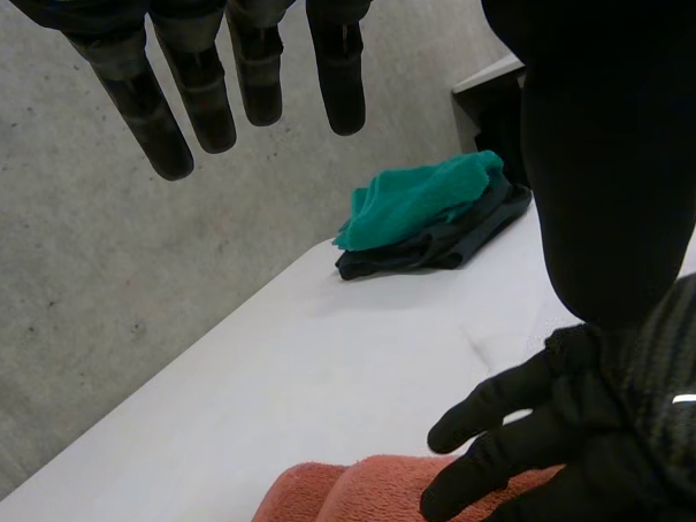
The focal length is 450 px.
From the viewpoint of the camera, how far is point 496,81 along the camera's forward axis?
5.799 ft

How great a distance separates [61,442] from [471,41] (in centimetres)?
198.2

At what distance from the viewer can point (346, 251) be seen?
0.674 meters

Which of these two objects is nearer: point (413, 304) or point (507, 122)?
point (413, 304)

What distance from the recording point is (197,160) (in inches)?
31.19

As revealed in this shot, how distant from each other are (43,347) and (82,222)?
177 millimetres

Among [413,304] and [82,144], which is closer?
[413,304]

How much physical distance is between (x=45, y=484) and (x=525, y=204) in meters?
0.685

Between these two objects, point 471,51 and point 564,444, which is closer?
point 564,444

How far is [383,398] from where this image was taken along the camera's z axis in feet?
1.273

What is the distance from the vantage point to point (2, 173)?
1.855 ft

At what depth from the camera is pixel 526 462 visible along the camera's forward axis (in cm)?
17.1

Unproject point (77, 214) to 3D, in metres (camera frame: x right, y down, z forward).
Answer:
(-0.380, -0.066, 0.628)

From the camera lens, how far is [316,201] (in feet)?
3.356

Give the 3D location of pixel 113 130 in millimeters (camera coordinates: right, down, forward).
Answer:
(-358, -200, 684)

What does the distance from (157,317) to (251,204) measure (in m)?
0.289

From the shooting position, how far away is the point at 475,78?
1680 millimetres

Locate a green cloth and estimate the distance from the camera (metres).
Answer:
[429, 198], 0.557 metres

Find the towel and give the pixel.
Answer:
[333,497]
